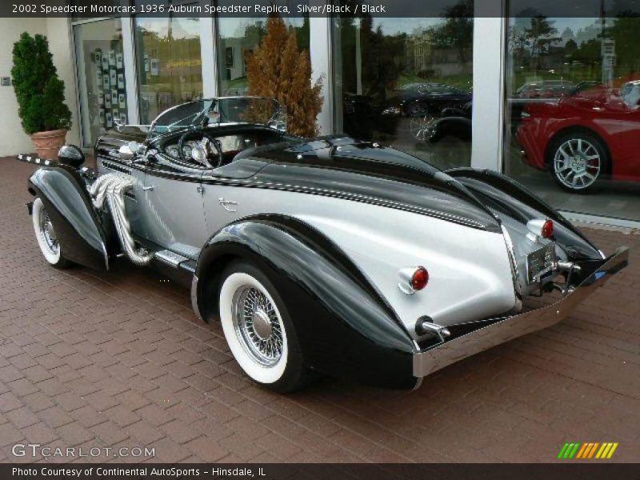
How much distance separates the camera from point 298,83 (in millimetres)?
8414

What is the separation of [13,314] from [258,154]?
235 cm

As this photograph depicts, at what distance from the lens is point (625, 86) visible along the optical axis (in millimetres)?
6668

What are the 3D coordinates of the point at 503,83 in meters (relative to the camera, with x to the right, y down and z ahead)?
(2.11, -1.80, 7.38)

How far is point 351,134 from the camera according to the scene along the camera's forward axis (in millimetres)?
9430

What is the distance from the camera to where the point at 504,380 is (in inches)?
141

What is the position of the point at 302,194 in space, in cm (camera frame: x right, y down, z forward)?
(-10, -26, 364)

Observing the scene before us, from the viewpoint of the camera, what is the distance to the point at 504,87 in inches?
291

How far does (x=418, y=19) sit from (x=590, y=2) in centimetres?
228

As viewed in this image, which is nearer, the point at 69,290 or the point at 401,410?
the point at 401,410

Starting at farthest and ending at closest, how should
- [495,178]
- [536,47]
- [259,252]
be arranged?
[536,47] > [495,178] > [259,252]

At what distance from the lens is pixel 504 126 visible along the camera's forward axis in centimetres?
752

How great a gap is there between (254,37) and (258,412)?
8.32 meters

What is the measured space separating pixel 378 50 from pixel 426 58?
87 cm

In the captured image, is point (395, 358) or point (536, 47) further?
point (536, 47)

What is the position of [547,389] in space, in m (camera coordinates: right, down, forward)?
(1.23, 0.81, 3.47)

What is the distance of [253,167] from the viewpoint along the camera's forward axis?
400 centimetres

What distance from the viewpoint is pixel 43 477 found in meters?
2.84

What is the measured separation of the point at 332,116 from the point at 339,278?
6.77m

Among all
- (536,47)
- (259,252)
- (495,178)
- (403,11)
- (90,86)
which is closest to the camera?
(259,252)

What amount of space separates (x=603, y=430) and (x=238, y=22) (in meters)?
9.21

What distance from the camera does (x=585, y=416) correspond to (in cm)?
318

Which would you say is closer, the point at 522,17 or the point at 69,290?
the point at 69,290
